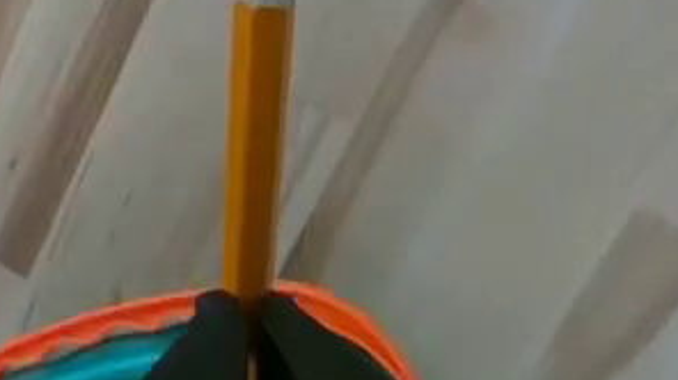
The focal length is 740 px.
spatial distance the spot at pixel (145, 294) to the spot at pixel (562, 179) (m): 0.160
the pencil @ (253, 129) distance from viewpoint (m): 0.098
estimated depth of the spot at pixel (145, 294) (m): 0.289
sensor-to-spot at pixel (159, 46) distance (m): 0.275
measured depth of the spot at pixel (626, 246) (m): 0.279
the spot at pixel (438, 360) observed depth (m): 0.287
